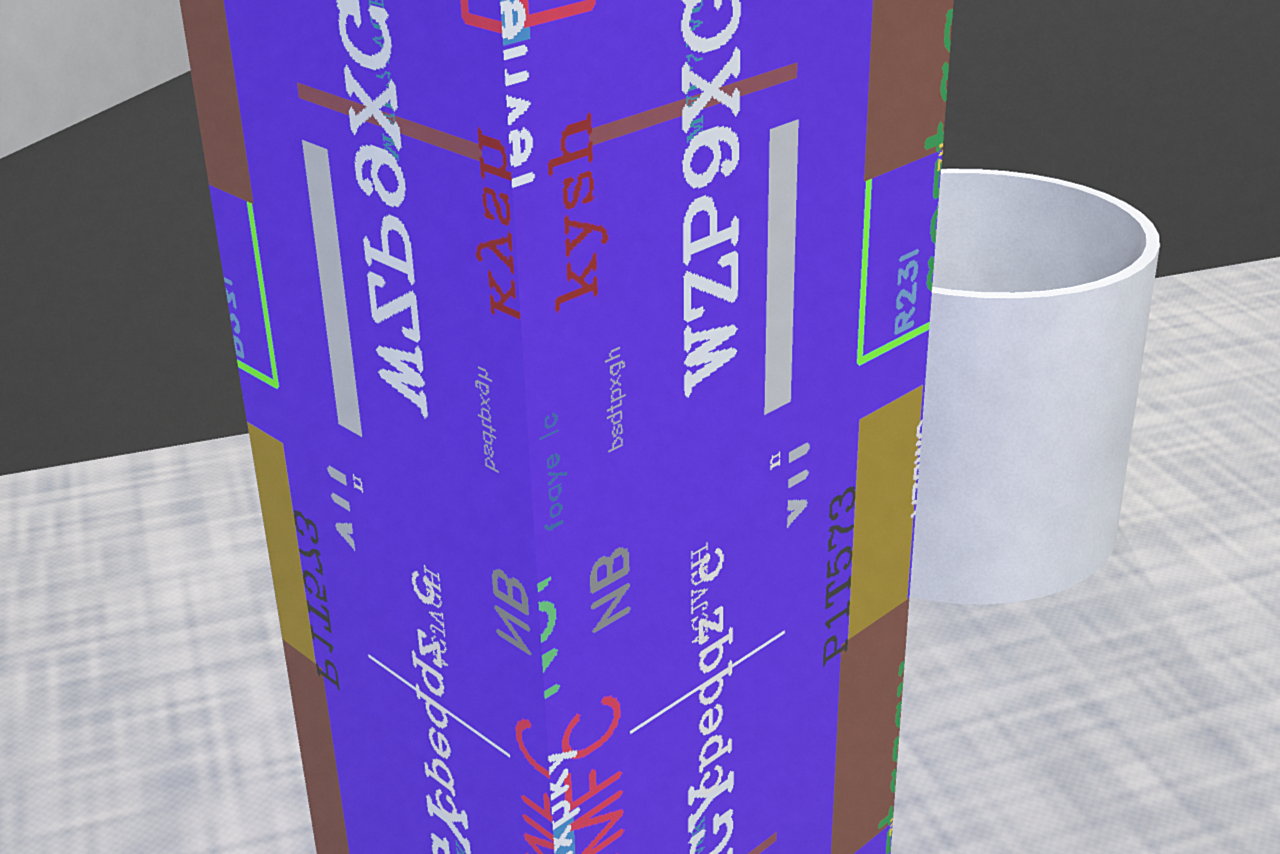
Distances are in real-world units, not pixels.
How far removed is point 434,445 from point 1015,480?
8.67 inches

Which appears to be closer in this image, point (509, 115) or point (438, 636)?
point (509, 115)

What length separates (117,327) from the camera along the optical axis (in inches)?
91.64

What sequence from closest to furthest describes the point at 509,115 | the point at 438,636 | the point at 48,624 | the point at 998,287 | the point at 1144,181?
the point at 509,115
the point at 438,636
the point at 48,624
the point at 998,287
the point at 1144,181

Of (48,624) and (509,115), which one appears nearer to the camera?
(509,115)

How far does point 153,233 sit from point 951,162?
141.7 cm

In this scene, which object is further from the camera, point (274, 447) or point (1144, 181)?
point (1144, 181)

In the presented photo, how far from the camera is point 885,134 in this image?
0.682 feet

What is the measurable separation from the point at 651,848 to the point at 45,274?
2.493m

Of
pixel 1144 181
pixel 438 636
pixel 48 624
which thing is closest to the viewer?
pixel 438 636

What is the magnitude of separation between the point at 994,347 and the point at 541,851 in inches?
7.66

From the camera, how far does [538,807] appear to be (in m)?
0.208

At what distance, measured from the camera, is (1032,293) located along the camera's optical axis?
35.9 centimetres

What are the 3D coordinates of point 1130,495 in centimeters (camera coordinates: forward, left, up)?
(44.3, -13.8, -1.9)

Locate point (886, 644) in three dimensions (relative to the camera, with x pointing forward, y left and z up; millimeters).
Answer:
(255, -40, -35)

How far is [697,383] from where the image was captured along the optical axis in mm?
197

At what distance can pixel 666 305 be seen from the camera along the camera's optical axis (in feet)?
0.617

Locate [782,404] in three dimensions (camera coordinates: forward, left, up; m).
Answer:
(0.212, -0.019, 0.003)

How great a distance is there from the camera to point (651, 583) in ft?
0.671

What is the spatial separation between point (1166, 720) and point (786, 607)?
0.544 feet

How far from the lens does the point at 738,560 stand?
0.217m

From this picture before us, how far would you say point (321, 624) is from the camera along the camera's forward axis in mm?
236
